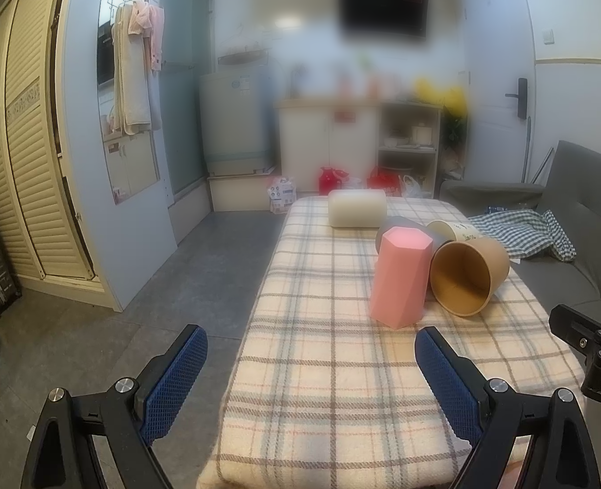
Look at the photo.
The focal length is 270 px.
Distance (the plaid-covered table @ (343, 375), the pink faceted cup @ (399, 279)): 4in
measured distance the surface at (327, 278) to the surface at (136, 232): 47in
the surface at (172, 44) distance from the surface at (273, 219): 57in
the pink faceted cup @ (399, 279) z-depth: 10in
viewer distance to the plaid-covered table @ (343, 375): 9in
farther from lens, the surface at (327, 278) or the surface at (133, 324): the surface at (133, 324)
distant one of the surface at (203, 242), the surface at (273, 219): the surface at (273, 219)
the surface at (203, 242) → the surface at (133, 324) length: 29in
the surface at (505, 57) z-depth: 42in
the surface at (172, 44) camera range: 51in
